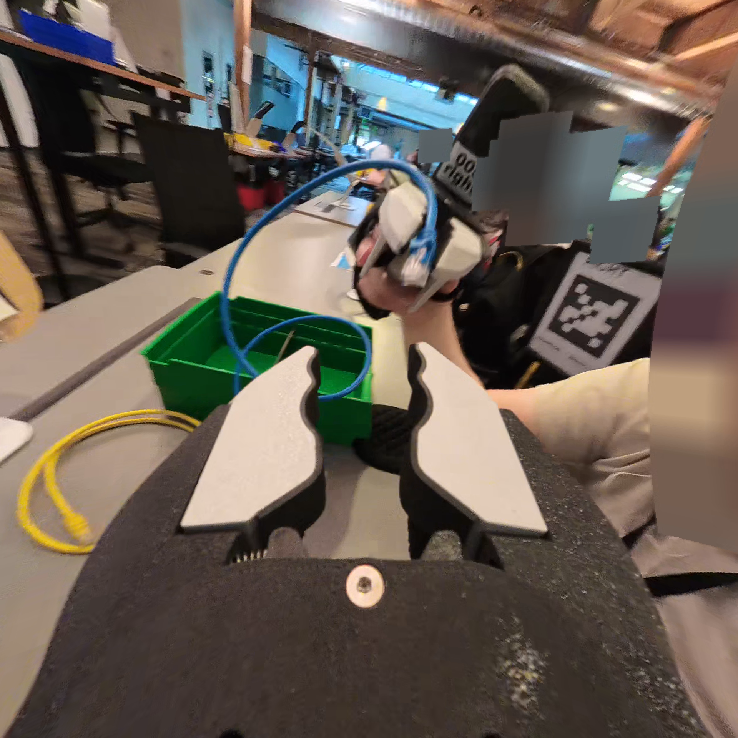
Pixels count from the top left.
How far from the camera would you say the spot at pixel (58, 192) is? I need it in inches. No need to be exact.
75 in
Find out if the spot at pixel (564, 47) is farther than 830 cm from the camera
no
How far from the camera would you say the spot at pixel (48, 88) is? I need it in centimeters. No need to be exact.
179 cm
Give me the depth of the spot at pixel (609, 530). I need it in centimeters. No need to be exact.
6 cm
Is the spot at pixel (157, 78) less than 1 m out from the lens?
no
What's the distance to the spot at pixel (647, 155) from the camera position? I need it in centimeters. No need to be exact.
495 cm
